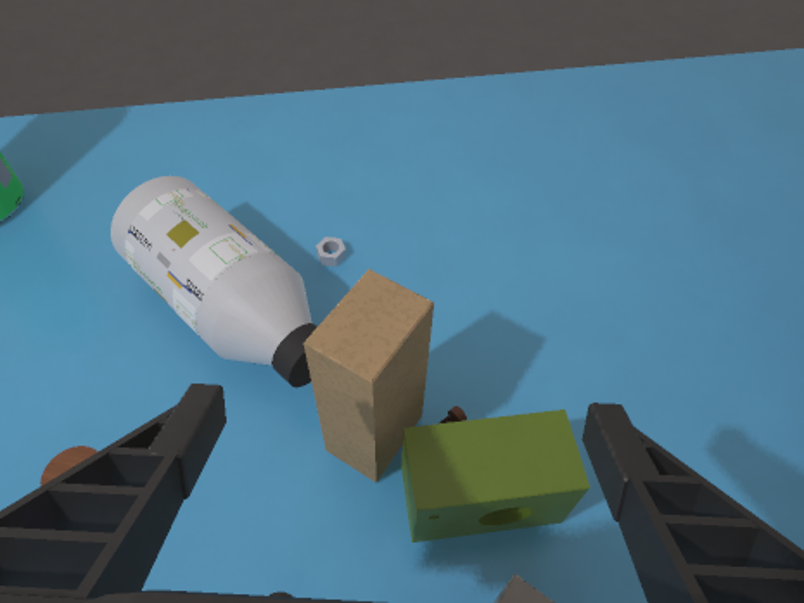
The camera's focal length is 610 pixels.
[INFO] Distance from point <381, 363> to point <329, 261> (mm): 164
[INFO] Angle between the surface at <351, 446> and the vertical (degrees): 0
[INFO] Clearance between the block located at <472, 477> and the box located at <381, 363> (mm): 6
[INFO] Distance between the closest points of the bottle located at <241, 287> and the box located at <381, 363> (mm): 20
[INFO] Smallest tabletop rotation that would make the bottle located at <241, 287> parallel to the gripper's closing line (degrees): 42
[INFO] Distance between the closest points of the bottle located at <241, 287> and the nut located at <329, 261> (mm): 33
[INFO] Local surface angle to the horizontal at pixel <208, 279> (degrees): 26
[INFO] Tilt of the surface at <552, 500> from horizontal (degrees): 89
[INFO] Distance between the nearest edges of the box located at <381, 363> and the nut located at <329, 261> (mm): 87
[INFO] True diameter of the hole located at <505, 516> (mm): 24
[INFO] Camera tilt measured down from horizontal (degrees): 54
